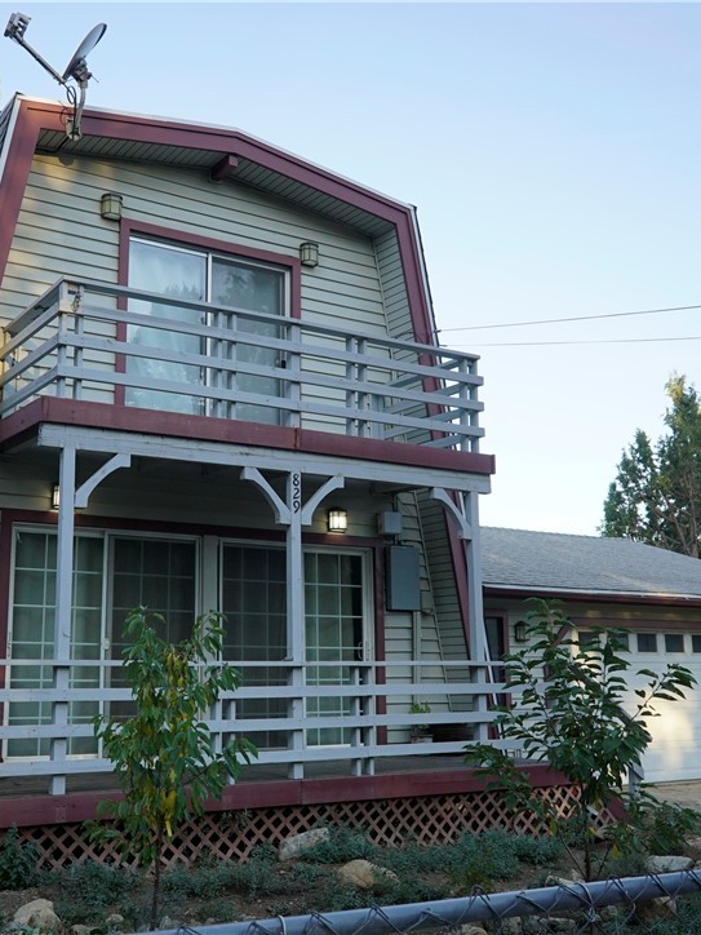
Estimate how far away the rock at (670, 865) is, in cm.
787.5
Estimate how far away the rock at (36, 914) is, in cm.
616.0
